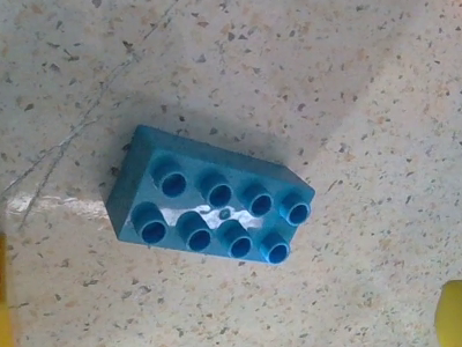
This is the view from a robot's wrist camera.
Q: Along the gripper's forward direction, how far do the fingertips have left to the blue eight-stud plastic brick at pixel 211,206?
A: 45 millimeters
